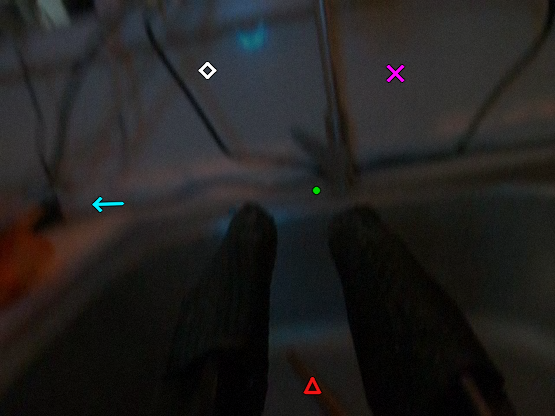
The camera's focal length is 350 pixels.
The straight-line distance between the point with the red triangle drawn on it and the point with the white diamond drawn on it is 37.9cm.
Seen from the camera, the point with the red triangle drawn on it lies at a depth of 37.1cm.
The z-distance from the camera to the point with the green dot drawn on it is 41.4cm.
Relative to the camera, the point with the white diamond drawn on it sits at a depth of 41.7cm.
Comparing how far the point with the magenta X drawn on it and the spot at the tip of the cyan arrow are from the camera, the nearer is the point with the magenta X drawn on it.
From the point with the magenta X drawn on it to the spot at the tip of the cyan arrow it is 43.1cm.
